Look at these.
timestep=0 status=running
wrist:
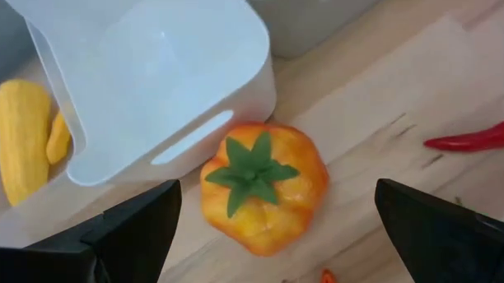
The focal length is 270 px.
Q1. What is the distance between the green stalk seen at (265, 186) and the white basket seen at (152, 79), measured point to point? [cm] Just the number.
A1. 16.6

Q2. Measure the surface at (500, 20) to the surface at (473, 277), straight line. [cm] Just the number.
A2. 21.0

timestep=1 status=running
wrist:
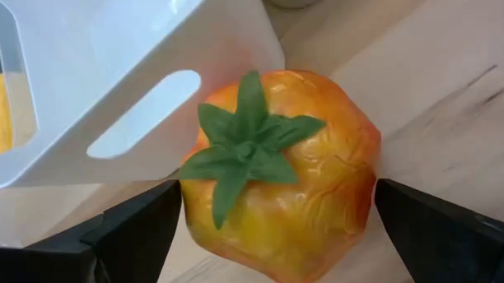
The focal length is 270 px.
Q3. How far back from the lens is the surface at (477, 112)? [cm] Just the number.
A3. 11.2

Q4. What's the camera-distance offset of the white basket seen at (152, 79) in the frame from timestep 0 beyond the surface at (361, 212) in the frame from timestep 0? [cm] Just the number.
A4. 6.4

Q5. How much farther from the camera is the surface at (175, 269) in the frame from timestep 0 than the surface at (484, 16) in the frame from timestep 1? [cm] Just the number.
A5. 8.8

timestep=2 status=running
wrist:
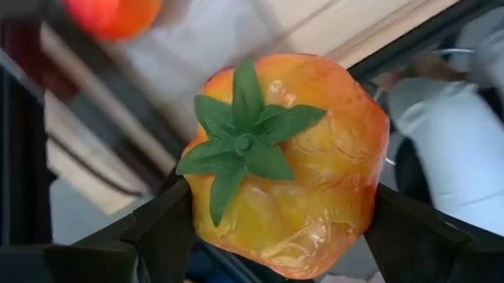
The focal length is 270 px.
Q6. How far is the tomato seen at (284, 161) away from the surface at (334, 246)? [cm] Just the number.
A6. 3.2

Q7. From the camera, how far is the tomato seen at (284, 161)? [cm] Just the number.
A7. 7.8

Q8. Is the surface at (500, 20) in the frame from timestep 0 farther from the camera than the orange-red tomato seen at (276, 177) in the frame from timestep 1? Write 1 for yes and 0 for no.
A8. 1

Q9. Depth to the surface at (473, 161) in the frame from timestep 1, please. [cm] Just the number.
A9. 10.9

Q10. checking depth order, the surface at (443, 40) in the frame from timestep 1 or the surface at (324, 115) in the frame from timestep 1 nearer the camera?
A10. surface at (324, 115) in the frame from timestep 1

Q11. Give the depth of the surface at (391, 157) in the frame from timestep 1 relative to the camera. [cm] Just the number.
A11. 12.3

